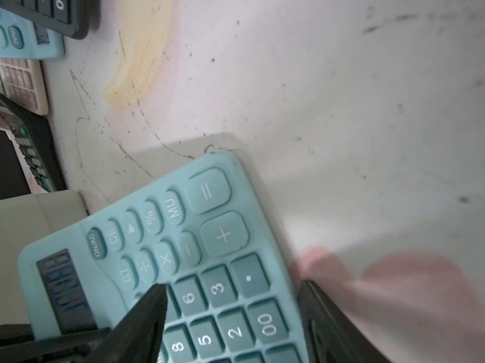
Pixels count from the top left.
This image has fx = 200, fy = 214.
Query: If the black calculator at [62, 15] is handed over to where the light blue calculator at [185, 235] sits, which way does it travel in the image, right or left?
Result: Right
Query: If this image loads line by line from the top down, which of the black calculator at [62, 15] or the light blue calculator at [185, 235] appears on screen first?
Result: The black calculator
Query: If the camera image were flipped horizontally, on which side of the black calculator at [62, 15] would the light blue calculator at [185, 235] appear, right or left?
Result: Left
